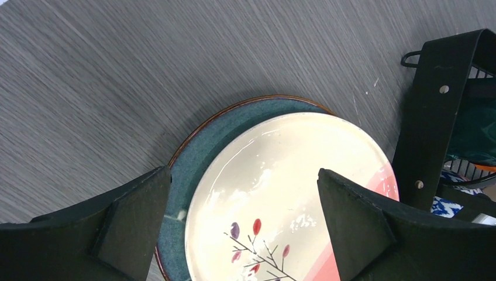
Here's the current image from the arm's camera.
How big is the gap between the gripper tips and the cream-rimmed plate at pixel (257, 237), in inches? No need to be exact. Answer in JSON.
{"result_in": 4}
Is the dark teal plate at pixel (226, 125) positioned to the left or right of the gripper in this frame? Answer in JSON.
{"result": "left"}
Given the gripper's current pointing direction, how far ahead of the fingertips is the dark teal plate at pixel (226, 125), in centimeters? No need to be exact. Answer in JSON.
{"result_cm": 6}
